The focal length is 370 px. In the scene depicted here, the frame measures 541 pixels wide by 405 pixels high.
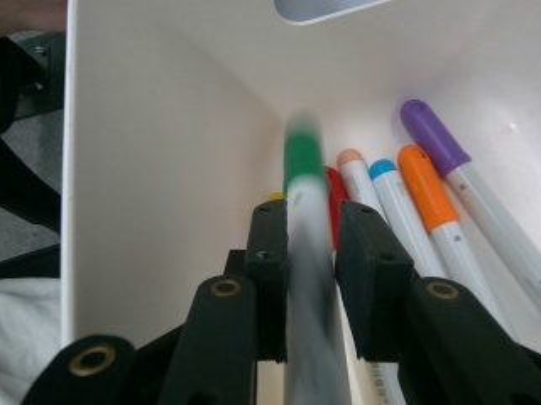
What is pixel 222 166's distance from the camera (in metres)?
0.156

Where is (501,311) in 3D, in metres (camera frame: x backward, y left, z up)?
(-0.161, -0.103, -0.049)

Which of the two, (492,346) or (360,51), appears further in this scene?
(360,51)

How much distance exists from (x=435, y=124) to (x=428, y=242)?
0.063 metres

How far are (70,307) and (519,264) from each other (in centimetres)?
18.5

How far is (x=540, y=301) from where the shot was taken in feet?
0.538

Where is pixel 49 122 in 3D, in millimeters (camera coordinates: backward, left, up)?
(-1147, 687, 251)

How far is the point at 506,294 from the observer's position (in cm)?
17.4

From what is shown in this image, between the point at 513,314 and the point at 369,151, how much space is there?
108mm

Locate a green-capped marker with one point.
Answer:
[305, 181]

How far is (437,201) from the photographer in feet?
0.594

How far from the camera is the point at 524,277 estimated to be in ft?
0.548

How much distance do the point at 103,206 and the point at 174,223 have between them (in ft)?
0.107

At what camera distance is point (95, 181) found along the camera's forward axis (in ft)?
0.255

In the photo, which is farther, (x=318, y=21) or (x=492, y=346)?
(x=318, y=21)

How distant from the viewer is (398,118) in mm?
206

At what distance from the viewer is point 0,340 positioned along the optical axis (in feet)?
1.003
